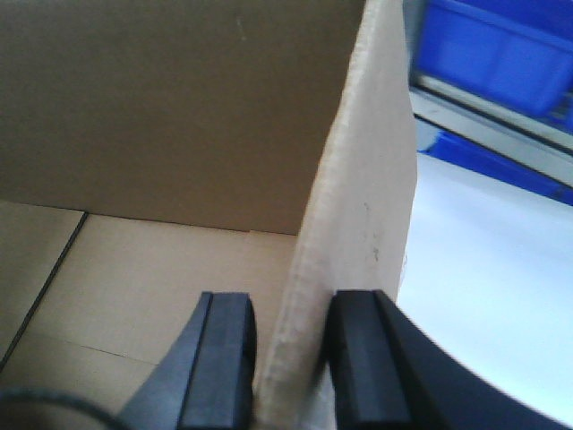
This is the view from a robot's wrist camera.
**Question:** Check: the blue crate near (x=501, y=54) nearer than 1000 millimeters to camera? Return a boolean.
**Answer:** true

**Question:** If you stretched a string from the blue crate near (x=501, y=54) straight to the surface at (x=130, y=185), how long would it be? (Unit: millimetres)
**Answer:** 708 millimeters

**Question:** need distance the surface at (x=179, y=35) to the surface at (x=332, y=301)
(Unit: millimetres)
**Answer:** 134 millimeters

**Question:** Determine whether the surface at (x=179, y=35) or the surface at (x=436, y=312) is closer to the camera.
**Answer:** the surface at (x=179, y=35)

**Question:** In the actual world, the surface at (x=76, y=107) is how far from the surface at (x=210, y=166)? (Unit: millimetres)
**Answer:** 91 millimeters

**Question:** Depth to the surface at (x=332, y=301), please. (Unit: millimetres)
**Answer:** 103 millimeters

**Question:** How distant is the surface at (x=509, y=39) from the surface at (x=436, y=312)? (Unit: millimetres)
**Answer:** 504 millimeters

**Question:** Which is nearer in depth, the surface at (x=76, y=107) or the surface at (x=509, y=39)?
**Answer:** the surface at (x=76, y=107)

